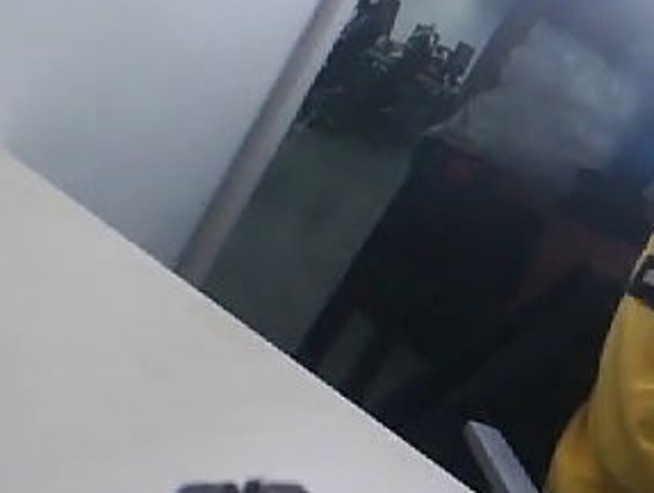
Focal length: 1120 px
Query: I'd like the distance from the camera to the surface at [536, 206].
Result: 2.47 meters
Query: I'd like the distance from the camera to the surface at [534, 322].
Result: 1.54 meters
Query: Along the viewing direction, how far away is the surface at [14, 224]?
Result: 0.96 meters
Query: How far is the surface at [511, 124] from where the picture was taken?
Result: 2.50 meters
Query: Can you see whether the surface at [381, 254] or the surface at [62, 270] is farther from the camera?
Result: the surface at [381, 254]
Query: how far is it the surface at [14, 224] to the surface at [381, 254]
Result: 1.69 meters
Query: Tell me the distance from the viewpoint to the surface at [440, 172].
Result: 2.56 meters
